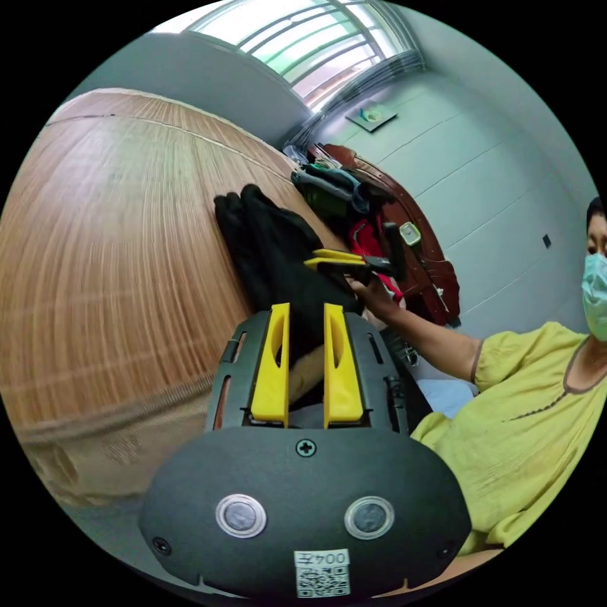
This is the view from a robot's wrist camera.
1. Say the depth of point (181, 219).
0.244 m.
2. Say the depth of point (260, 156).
0.787 m.
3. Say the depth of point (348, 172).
0.945 m.
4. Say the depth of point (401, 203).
1.374 m.
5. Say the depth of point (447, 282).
1.237 m.
